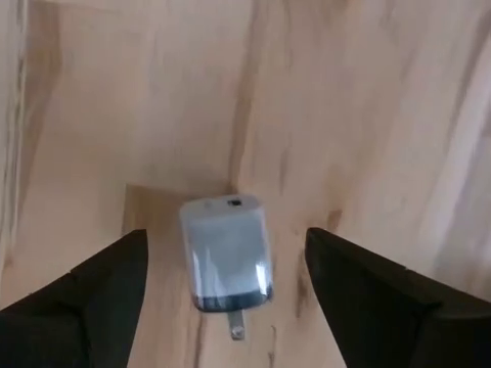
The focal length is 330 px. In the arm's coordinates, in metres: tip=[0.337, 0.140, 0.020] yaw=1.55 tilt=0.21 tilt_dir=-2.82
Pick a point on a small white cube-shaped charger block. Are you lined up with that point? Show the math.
Small white cube-shaped charger block: at (223, 220)
Spot straight below the gripper: (235, 241)
Gap right in the image ≈ -0.004 m
Gap up in the image ≈ 0.007 m
Image right, in the arm's axes = (cos(yaw), sin(yaw)) = (cos(1.55), sin(1.55)) = (0.021, 1.000)
Image up, in the arm's axes = (-sin(yaw), cos(yaw)) = (-1.000, 0.021)
Move = gap right × image right + gap up × image up = -0.004 × (0.021, 1.000) + 0.007 × (-1.000, 0.021) = (-0.007, -0.004) m
Goal = tip + move = (0.337, 0.140) + (-0.007, -0.004) = (0.330, 0.136) m
Length of the move = √((-0.007)² + (-0.004)²) = 0.008 m
Lined up (within 0.02 m)? 0.008 < 0.02, so yes
